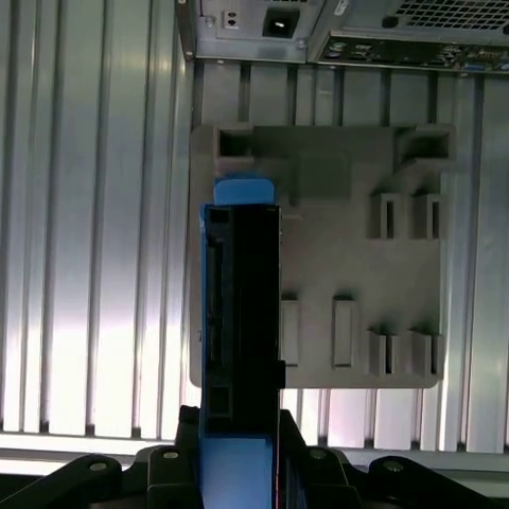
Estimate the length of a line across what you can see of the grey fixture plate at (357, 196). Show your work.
Physical size: about 21.6 cm
Opposite edges: (320, 127), (320, 386)
Size in the image = 386 - 127 = 259 px
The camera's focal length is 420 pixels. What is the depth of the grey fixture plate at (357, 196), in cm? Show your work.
Depth = focal length * physical size / size in the image = 420 * 21.6 / 259 = 35.0 cm
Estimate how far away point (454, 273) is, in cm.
35.6
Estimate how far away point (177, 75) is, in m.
0.354
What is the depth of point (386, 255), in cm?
34.8
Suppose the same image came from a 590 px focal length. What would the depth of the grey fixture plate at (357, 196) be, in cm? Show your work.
Depth = focal length * physical size / size in the image = 590 * 21.6 / 259 = 49.2 cm
